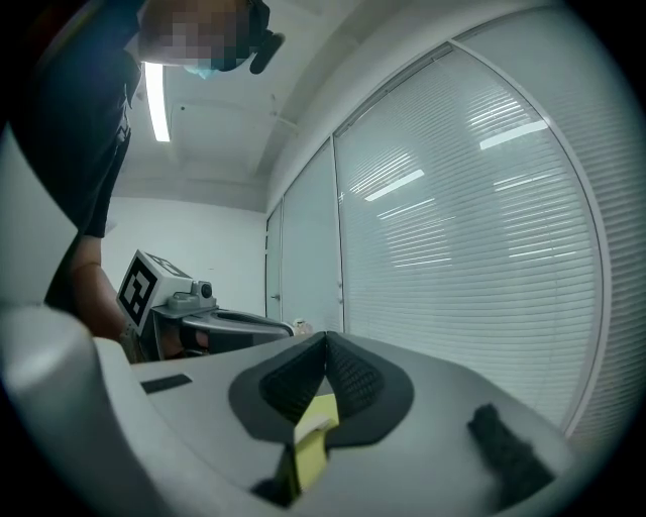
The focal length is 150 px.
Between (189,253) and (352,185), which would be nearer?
(352,185)

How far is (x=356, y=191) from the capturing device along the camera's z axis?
872 mm

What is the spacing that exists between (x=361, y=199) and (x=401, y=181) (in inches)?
9.96

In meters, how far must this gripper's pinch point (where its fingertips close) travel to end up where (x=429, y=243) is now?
0.60

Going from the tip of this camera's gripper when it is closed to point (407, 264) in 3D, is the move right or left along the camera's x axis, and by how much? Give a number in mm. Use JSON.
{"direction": "right", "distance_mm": 361}

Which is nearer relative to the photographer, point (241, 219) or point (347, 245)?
point (347, 245)

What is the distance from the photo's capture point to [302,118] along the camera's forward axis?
178.7 cm

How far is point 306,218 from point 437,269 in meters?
1.12

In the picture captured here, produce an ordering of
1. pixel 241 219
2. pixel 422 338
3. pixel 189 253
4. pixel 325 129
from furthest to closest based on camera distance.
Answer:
pixel 241 219
pixel 189 253
pixel 325 129
pixel 422 338

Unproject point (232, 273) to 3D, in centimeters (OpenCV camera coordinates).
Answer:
(-158.1, 27.9, 238.3)

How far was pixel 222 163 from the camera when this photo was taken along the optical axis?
102.33 inches

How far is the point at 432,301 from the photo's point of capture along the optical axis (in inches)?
19.71

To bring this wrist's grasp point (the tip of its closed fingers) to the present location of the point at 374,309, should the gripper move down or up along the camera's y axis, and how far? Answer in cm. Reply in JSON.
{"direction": "down", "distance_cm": 21.2}

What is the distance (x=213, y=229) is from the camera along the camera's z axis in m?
2.36

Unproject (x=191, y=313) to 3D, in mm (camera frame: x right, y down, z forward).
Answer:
(-130, 55, 115)

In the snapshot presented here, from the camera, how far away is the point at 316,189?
1.26 meters

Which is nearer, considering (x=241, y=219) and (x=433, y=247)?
(x=433, y=247)

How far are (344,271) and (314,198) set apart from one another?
72.7 centimetres

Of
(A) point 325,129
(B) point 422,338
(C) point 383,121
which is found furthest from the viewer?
(A) point 325,129

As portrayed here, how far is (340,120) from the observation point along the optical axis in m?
1.01

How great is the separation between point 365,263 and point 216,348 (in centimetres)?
75.8

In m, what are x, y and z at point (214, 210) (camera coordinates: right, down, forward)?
(-2.057, -0.869, 2.421)

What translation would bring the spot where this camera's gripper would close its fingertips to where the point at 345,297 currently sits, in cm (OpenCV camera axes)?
(13.4, 19.0, 78.3)

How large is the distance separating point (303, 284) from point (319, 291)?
0.887 feet

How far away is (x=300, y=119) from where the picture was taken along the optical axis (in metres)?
1.86

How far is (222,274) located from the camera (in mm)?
2302

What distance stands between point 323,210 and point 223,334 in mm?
1116
